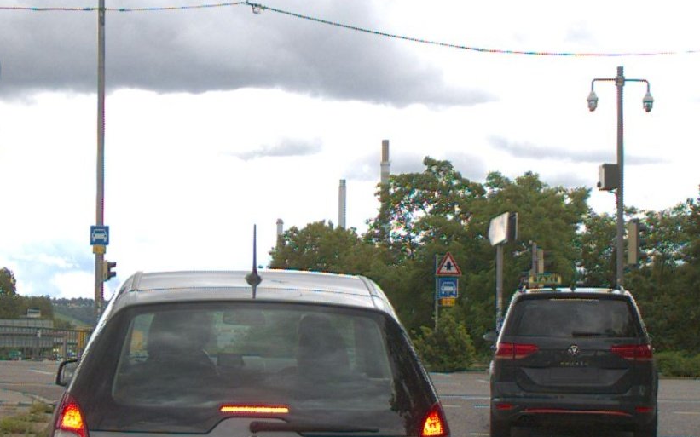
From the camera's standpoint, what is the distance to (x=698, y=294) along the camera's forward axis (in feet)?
174

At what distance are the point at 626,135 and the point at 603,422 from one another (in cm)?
1643

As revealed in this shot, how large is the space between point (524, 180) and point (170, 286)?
2247 inches

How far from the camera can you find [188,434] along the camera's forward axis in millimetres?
4998

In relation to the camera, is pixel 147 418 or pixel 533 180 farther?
pixel 533 180

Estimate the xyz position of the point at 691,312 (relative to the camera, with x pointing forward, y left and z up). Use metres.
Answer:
(52.65, -12.84, -3.40)

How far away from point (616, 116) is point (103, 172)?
21.2m

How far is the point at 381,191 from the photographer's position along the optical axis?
253 ft

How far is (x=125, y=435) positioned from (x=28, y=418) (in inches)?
354

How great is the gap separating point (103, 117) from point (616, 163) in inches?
853

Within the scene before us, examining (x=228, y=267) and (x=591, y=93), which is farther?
(x=591, y=93)

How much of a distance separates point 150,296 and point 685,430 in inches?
498

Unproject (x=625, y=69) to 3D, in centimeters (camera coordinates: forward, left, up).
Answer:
(3023, -591, 306)

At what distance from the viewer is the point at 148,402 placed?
5081 mm

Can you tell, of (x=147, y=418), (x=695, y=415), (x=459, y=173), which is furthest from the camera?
(x=459, y=173)

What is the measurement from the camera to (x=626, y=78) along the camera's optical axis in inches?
1181

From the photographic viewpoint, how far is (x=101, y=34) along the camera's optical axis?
46.4 meters

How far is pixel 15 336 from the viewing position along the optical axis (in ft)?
134

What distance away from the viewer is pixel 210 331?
6.13 m

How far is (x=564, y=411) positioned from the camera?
13939 mm

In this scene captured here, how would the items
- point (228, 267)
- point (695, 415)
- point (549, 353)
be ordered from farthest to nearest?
point (695, 415) > point (549, 353) > point (228, 267)

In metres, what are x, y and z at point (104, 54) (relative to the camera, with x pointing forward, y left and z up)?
(46.34, 8.30, 5.27)

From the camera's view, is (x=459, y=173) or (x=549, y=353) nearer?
(x=549, y=353)
